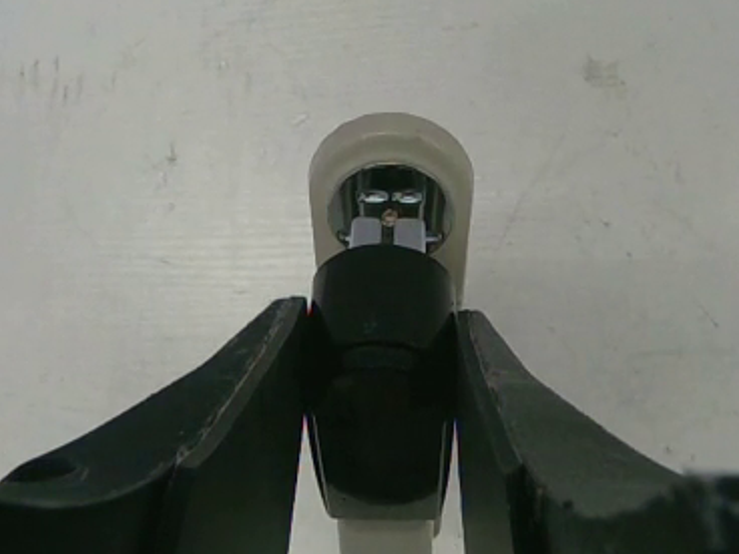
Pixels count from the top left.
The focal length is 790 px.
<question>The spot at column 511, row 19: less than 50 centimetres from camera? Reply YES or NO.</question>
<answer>YES.</answer>
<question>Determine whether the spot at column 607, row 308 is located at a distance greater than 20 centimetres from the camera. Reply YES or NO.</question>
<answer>YES.</answer>
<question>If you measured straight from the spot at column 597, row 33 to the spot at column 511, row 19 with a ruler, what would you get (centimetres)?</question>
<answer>About 3.9 centimetres.</answer>
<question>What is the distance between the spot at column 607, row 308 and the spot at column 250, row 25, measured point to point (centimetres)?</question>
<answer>About 20.3 centimetres.</answer>
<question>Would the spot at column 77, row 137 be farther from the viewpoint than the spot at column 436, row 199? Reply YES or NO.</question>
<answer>YES.</answer>
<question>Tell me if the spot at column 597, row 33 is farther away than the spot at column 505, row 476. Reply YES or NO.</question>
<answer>YES.</answer>
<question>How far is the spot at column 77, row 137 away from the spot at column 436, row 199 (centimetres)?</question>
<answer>About 24.7 centimetres.</answer>
